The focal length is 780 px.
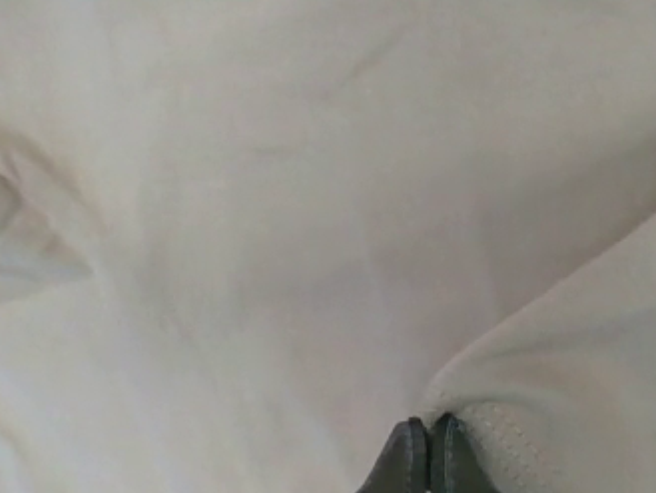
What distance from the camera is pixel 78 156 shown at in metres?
0.238

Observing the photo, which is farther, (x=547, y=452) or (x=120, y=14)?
(x=120, y=14)

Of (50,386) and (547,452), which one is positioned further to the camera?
(50,386)

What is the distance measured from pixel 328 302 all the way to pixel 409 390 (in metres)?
0.032

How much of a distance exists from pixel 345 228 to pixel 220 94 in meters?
0.045

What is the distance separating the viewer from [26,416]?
0.302 metres

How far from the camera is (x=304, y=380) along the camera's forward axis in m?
0.225

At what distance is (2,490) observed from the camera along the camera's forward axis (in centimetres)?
33.1

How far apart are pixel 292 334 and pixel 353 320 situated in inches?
0.86

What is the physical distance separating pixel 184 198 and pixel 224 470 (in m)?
0.092

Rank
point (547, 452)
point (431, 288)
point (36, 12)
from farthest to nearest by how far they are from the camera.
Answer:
point (36, 12), point (431, 288), point (547, 452)

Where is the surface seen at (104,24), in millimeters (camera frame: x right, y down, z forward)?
(-56, -55, 216)

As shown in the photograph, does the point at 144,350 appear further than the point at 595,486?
Yes

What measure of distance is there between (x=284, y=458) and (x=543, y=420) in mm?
103

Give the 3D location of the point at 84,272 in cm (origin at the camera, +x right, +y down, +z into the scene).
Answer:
(-7.5, 0.9, 25.6)

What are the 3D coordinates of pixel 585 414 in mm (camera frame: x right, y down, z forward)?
(56, 36, 163)

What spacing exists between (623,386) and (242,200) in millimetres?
109

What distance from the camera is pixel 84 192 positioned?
9.53 inches

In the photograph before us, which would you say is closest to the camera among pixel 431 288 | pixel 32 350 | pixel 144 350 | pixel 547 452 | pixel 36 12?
pixel 547 452

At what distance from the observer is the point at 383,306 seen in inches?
7.94

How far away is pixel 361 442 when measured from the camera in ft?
0.730

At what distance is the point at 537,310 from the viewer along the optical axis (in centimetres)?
16.3

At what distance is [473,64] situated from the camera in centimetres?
16.8
